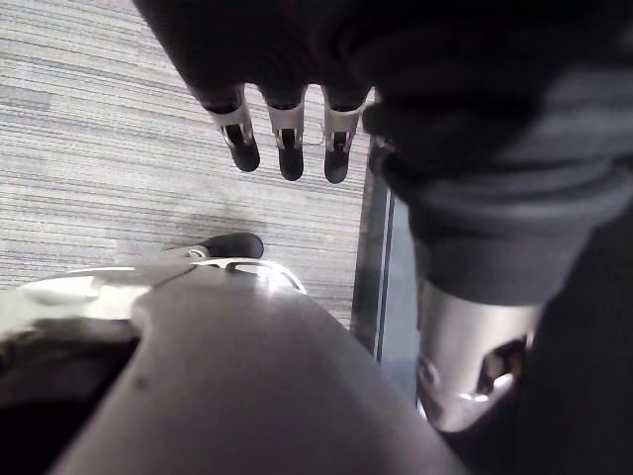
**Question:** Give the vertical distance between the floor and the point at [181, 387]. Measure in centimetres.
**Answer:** Its height is 52.4 cm.

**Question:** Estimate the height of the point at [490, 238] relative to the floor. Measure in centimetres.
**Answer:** Its height is 56.8 cm.

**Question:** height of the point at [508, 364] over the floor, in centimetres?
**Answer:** It's 55.2 cm up.

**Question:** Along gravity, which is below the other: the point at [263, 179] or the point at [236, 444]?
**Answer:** It's the point at [263, 179].

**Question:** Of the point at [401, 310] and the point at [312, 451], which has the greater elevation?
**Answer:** The point at [312, 451] is higher.

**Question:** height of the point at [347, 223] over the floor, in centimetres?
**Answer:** Its height is 0.0 cm.

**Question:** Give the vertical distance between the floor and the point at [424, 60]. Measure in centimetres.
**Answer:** Its height is 57.5 cm.

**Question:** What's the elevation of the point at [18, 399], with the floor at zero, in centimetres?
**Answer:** It's 48.1 cm up.

